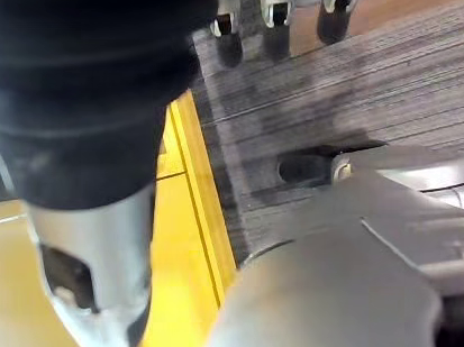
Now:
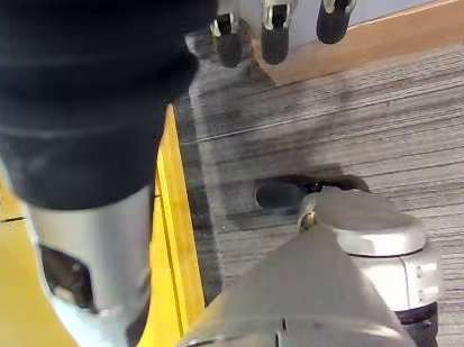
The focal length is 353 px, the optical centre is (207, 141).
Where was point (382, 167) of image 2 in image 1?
[408, 129]
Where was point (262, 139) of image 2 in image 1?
[281, 113]
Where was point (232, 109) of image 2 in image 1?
[247, 86]
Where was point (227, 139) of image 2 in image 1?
[245, 117]
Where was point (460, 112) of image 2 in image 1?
out of view
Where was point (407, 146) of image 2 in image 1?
[432, 105]
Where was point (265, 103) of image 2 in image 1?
[281, 76]
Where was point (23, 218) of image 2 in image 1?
hidden
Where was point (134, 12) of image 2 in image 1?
on the gripper
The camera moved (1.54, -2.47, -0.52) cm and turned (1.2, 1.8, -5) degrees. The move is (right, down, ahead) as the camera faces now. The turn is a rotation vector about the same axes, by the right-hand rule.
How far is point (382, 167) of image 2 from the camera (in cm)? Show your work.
Same point in image 1: (408, 129)
Lens distortion: small
Without the rotation = (408, 129) rotated by (-1.2, -1.8, 5) degrees = (394, 153)
Parallax in y = 153 - 167 = -14 px
Pixels from centre = 153 - 141 = 12 px
Depth = (focal length · move down - pixels from centre · move ahead) / parallax = (353 · (-2.47) - 12 · (-0.52)) / (-14) = (-871.91 - (-6.24)) / (-14) = -865.67 / (-14) = 61.8 cm
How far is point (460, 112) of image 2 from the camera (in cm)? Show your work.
Same point in image 1: out of view, so can't triangulate
Depth by eye ≈ 59.2 cm
